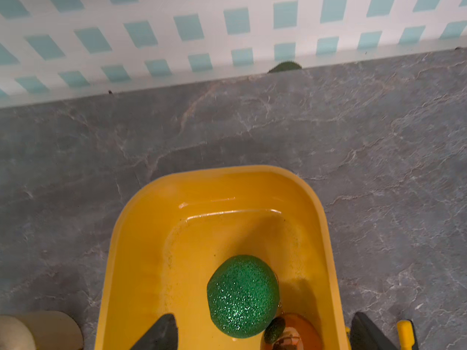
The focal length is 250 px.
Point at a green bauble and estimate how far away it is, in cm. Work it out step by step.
Location: (242, 285)
Opposite edges: (208, 302), (278, 290)
Span in pixels = √((278 − 208)² + (302 − 290)²) = 71 px
Real span ≈ 5.4 cm
Distance from the camera = focal length × real span / span in pixels = 250 × 5.4 / 71 = 19.0 cm
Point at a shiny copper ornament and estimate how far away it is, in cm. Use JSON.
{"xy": [292, 345], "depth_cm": 18.2}
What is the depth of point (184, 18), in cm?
30.4
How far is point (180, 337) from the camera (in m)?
0.220
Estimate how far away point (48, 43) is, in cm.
31.2
